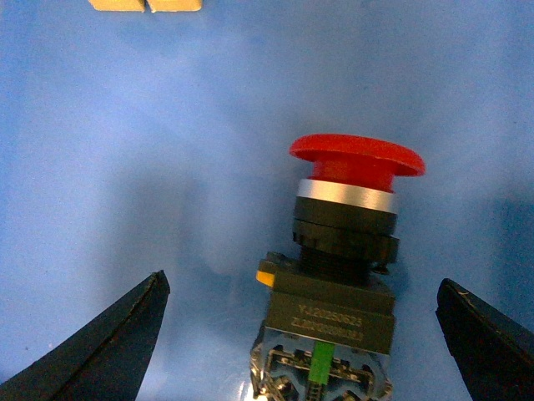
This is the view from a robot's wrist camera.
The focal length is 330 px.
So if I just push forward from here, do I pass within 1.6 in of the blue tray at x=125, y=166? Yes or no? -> No
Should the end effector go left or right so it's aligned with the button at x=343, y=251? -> Right for the button at x=343, y=251.
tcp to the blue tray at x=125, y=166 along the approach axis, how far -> Roughly 4.1 cm.
